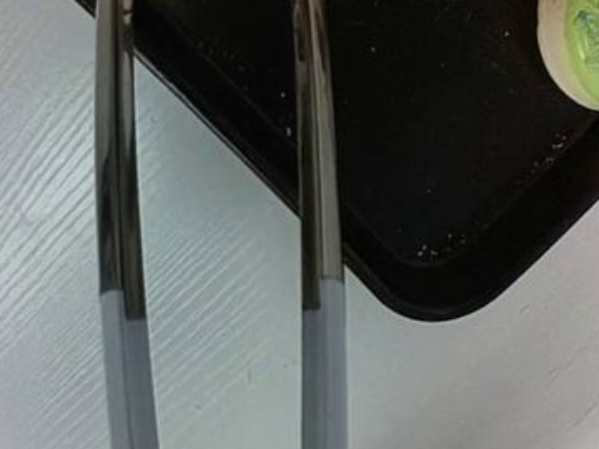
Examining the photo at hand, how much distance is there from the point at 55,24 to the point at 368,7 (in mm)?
114

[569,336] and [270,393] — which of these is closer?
[270,393]

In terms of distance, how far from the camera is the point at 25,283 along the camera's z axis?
213 mm

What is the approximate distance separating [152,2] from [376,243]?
128 mm

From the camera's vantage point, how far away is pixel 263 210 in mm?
222

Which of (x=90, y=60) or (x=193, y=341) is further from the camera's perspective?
(x=193, y=341)

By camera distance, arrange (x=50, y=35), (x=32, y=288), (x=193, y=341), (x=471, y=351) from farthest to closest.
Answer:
(x=471, y=351), (x=193, y=341), (x=32, y=288), (x=50, y=35)

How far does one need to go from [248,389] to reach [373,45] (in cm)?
15.6

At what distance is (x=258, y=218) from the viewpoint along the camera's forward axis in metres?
0.223

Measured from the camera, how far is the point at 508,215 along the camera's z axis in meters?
0.239

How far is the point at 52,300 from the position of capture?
8.58 inches

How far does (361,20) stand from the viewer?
0.203m

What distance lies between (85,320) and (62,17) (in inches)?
4.80

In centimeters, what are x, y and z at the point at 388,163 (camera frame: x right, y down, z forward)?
(3.5, -2.4, 22.4)

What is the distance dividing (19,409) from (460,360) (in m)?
0.211

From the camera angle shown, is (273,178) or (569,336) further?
(569,336)

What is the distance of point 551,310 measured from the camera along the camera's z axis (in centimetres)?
26.7

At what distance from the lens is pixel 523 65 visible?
0.221 metres

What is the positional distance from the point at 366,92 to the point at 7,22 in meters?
0.136

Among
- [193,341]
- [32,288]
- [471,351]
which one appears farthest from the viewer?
[471,351]

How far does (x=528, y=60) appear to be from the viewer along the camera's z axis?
0.220m

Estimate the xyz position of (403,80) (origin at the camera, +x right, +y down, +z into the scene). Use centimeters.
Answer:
(4.0, -5.5, 21.4)

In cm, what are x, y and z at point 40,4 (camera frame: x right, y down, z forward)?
(-9.1, -8.0, 18.0)
